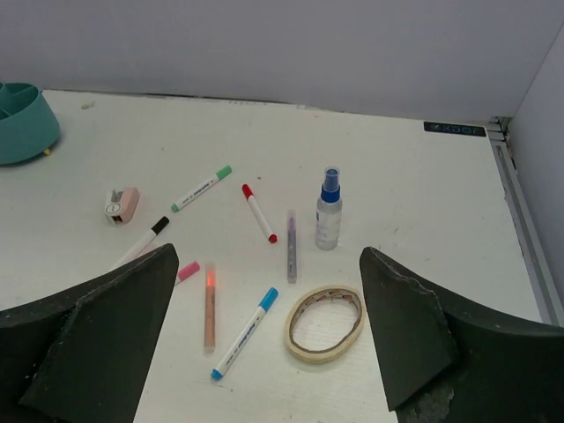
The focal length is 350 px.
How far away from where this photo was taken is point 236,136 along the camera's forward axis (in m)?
0.660

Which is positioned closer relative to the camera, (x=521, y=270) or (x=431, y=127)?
(x=521, y=270)

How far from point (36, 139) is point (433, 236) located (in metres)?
0.684

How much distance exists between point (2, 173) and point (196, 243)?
42.4 centimetres

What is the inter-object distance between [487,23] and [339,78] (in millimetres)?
261

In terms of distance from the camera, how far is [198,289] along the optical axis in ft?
1.455

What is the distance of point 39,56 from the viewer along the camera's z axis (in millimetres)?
802

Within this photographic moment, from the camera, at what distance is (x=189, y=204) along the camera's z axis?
0.544 meters

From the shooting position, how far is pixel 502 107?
65.9 centimetres

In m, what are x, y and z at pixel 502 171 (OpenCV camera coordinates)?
(0.374, -0.077, 0.580)

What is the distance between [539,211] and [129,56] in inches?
33.27

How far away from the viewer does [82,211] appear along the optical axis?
21.45 inches

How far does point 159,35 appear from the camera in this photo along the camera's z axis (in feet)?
2.321

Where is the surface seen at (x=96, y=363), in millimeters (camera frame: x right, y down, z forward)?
(-47, 37, 87)

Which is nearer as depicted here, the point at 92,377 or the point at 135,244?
the point at 92,377

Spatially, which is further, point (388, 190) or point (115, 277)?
point (388, 190)

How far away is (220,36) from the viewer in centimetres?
68.0

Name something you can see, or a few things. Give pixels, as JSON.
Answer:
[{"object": "clear bottle", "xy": [329, 214]}]
